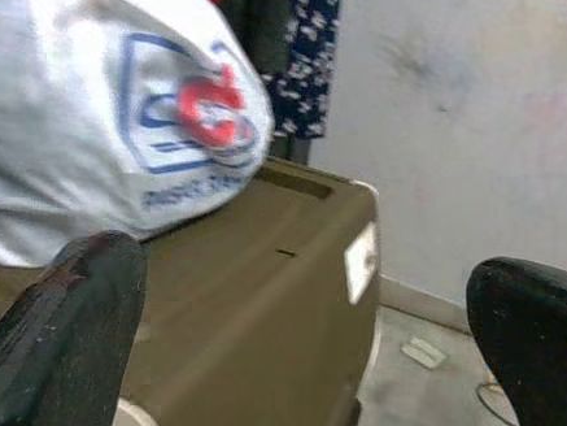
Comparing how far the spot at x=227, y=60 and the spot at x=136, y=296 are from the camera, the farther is the spot at x=227, y=60.
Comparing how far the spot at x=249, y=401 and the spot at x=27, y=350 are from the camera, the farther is the spot at x=249, y=401.
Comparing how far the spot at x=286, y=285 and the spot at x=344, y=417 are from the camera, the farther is the spot at x=344, y=417.
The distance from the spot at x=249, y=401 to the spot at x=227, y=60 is 24.8 centimeters.
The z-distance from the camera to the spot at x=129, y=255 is 9.2 centimeters.
